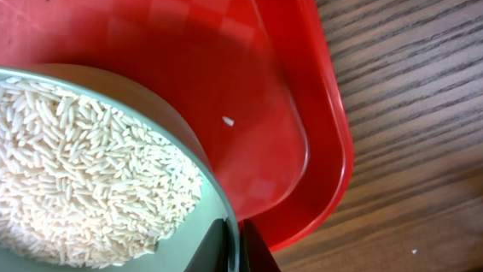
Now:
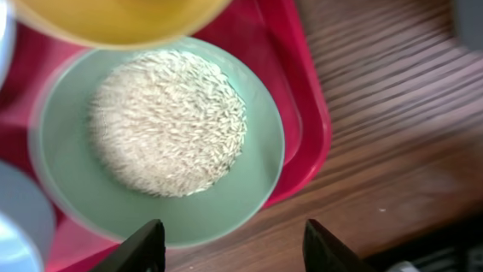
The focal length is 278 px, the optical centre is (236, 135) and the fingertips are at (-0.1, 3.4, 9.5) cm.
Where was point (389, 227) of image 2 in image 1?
[421, 270]
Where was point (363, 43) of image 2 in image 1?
[410, 21]
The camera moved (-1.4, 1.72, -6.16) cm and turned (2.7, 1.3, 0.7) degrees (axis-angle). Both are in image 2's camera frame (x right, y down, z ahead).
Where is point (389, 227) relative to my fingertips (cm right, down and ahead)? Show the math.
Match in image 1: (421, 270)
Lens distortion: small
Without the rotation = (421, 270) rotated by (-2.7, -1.3, -0.7) degrees = (418, 282)
Shift in y = 282 - 227 = 55 px
Pixels from centre = 282 - 135 = 147 px
Depth = (focal length * move down - pixels from centre * move ahead) / shift = (278 * 1.72 - 147 * (-6.16)) / 55 = (478.16 - (-905.52)) / 55 = 1383.68 / 55 = 25.2 cm
Right of the camera: about 14.1 cm
Down from the camera: about 8.4 cm
From the fingertips = (right, down, depth) - fingertips = (14.1, 8.4, 25.2) - (-0.1, 3.4, 9.5) = (14.2, 5.0, 15.7) cm
Between the fingers? no
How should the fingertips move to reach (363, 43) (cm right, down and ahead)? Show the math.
Match in image 1: (410, 21)
Lens distortion: small
Without the rotation = (410, 21) rotated by (-2.7, -1.3, -0.7) degrees = (397, 35)
Shift in x = 397 - 363 = 34 px
Pixels from centre = 397 - 236 = 161 px
Depth = (focal length * move right - pixels from centre * move ahead) / shift = (278 * (-1.4) - 161 * (-6.16)) / 34 = (-389.2 - (-991.76)) / 34 = 602.56 / 34 = 17.7 cm
Right of the camera = (x - centre x) * depth / focal length = (363 - 236) * 17.7 / 278 = 8.1 cm
Down from the camera = (y - centre y) * depth / focal length = (43 - 135) * 17.7 / 278 = -5.9 cm
From the fingertips = (right, down, depth) - fingertips = (8.1, -5.9, 17.7) - (-0.1, 3.4, 9.5) = (8.2, -9.3, 8.2) cm
Between the fingers? no
